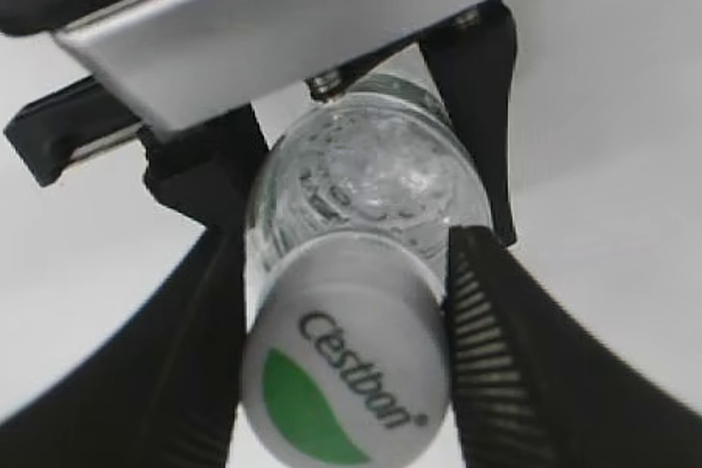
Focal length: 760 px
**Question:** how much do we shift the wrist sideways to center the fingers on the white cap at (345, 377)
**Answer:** Left by 1mm.

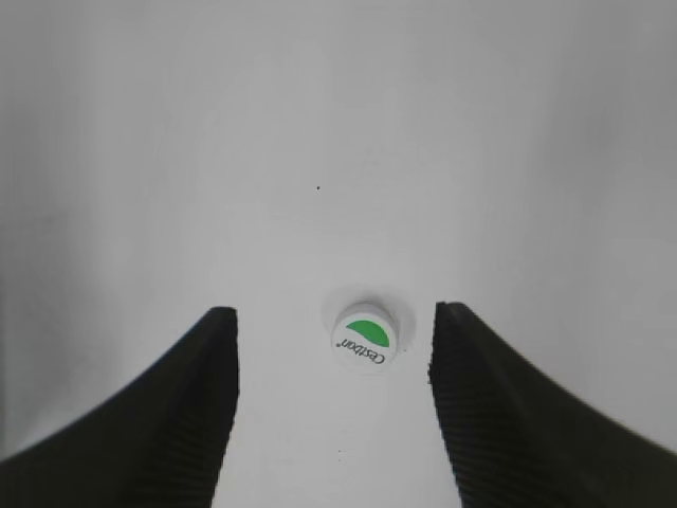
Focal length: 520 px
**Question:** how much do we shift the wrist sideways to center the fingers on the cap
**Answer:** Right by 15mm.

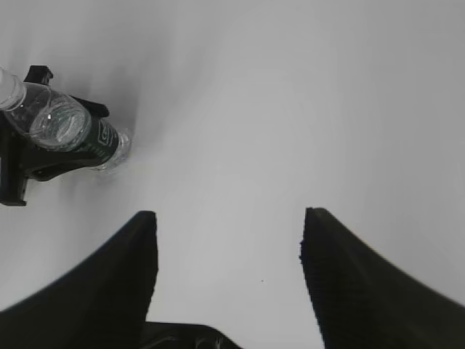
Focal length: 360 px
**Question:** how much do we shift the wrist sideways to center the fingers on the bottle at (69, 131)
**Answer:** Left by 153mm.

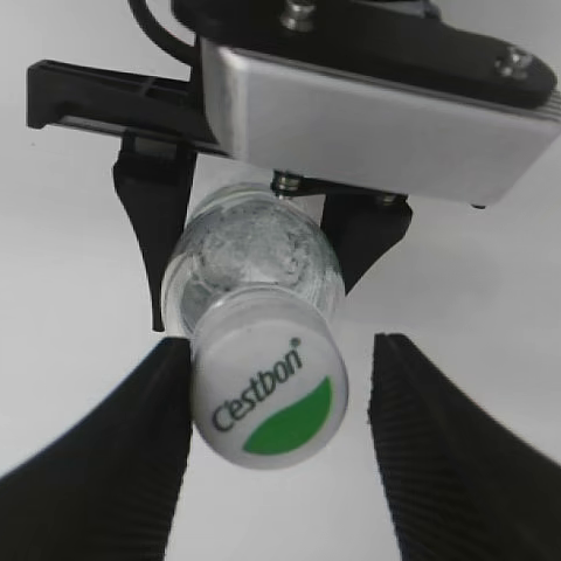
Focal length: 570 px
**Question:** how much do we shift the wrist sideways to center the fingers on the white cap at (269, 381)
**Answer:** Left by 3mm.

